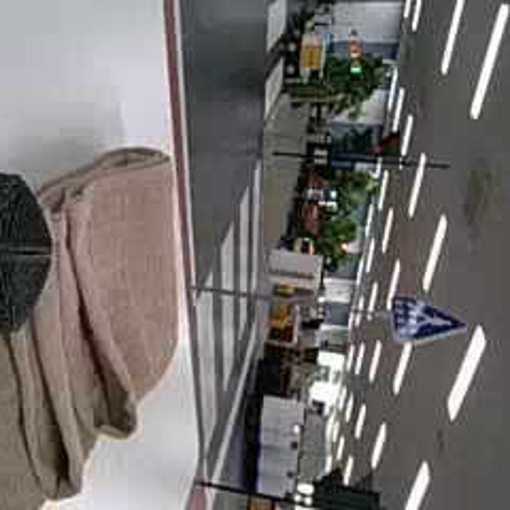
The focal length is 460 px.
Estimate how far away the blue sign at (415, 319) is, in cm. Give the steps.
True span: about 46.9 cm
Edge pixels: (392, 319), (460, 319)
Span in the image = 460 - 392 = 68 px
Depth = focal length * true span / span in the image = 460 * 46.9 / 68 = 317.3 cm
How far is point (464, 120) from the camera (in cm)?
625.3
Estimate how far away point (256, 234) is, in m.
6.961
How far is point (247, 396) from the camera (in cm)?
800.5
